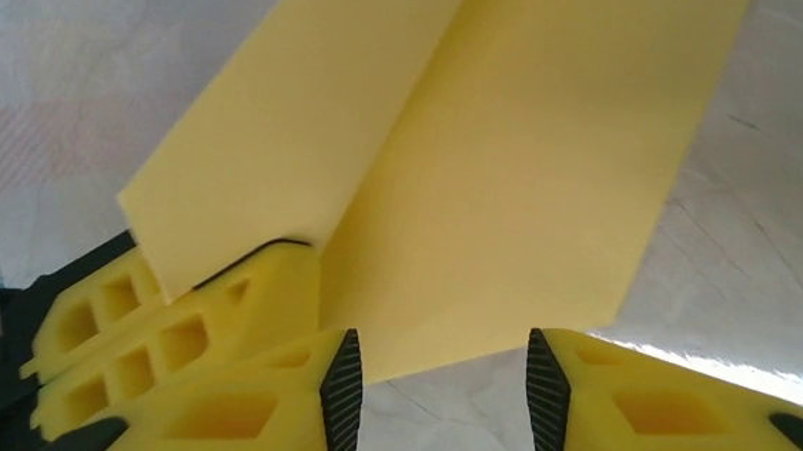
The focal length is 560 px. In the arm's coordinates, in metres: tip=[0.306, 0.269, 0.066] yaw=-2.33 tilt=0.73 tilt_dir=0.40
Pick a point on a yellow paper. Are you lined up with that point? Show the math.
Yellow paper: at (499, 221)
Going straight down, the gripper lands at: (585, 258)
Gap right in the image ≈ -0.023 m
Gap up in the image ≈ 0.005 m
Image right, in the arm's axes = (cos(yaw), sin(yaw)) = (cos(-2.33), sin(-2.33)) = (-0.688, -0.725)
Image up, in the arm's axes = (-sin(yaw), cos(yaw)) = (0.725, -0.688)
Move = gap right × image right + gap up × image up = -0.023 × (-0.688, -0.725) + 0.005 × (0.725, -0.688) = (0.019, 0.013) m
New position = tip + move = (0.306, 0.269) + (0.019, 0.013) = (0.325, 0.282) m
Distance to move = √(0.019² + 0.013²) = 0.023 m
Lined up (within 0.02 m)? 0.023 ≥ 0.02, so no
